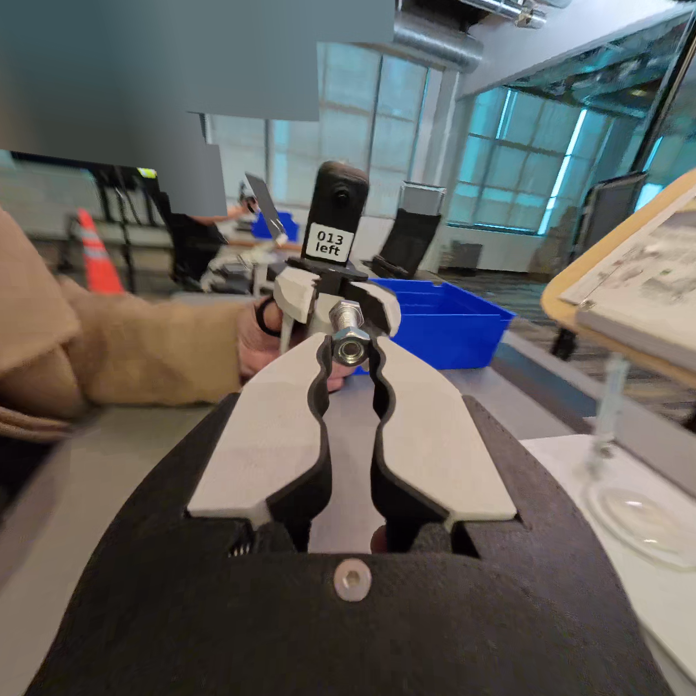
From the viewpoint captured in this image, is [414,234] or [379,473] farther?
[414,234]

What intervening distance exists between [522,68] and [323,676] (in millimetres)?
4983

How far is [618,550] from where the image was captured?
0.823 feet

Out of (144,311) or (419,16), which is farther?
(419,16)

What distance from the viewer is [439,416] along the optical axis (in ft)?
0.283

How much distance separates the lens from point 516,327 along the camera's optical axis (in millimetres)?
3298

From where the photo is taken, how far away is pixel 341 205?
273mm

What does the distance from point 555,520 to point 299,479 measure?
0.173 ft

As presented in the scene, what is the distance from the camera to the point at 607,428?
12.77 inches

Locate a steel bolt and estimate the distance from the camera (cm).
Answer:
[344,313], 15.8 cm

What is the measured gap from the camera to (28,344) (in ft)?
0.753

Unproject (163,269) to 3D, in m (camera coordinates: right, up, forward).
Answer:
(-2.122, 0.889, 3.722)

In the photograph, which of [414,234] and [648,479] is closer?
[648,479]

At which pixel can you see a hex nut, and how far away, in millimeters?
(349, 349), 140 millimeters

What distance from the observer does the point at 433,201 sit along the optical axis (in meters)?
1.910

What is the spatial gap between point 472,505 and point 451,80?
5.953 metres

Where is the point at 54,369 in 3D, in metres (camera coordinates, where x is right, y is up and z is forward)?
(-0.256, -0.020, 0.280)

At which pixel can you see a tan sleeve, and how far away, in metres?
(118, 349), 0.316 metres

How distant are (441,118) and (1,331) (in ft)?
19.113

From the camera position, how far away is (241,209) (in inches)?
84.58
